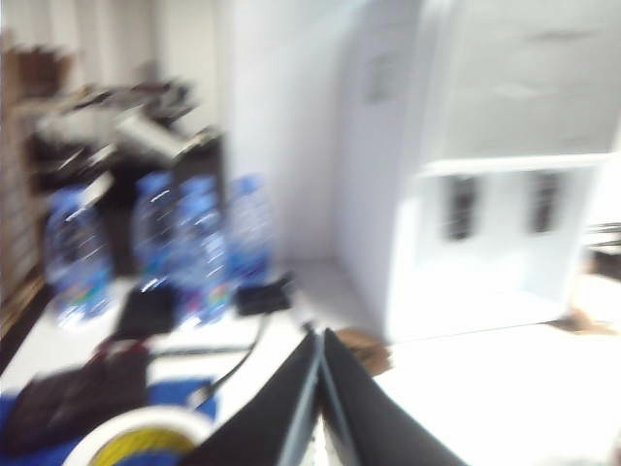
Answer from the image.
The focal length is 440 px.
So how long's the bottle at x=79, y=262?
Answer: About 172mm.
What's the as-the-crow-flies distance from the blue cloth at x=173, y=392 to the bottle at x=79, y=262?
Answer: About 271mm.
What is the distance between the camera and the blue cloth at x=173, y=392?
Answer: About 430mm.
